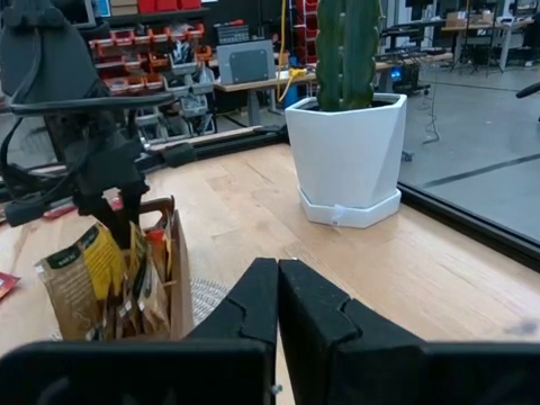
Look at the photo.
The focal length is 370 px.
Edge to edge, the white pot seen at (347, 142) spans 122 millimeters.
Measured from the camera, the white pot seen at (347, 142) is 399 millimeters away.
